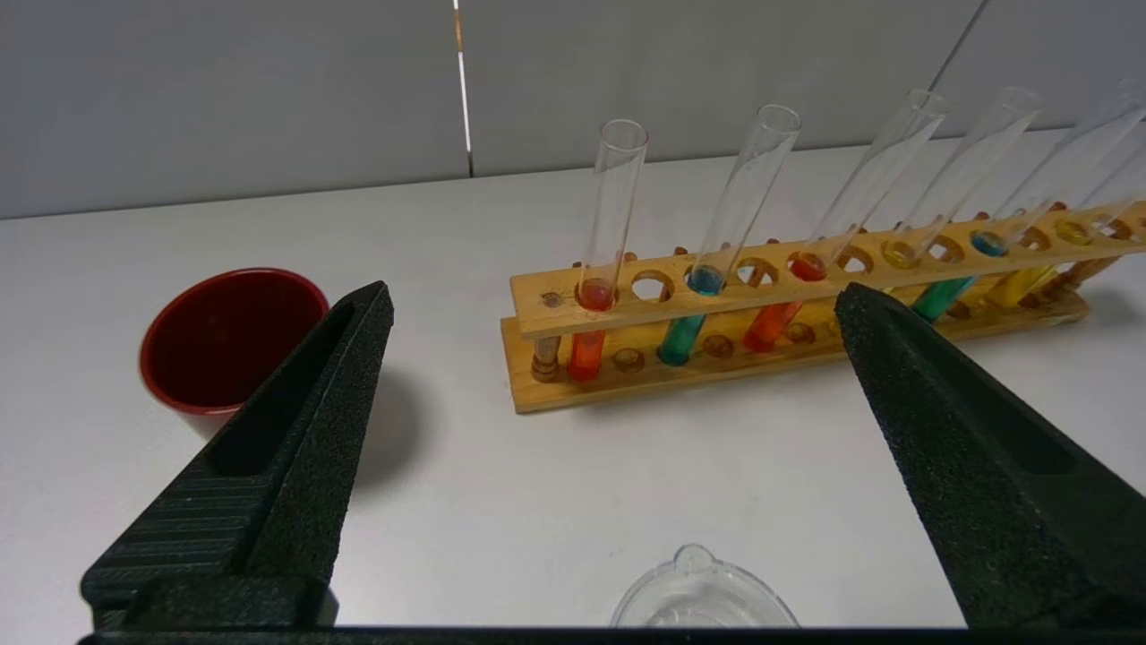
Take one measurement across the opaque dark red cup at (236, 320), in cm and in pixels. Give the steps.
Real span ≈ 7.9 cm
Edge pixels: (162, 401), (283, 270)
Span in pixels = √((283 - 162)² + (401 - 270)²) = 178 px
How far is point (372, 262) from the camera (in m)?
0.42
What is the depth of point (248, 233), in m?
0.43
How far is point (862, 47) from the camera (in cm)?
45.8
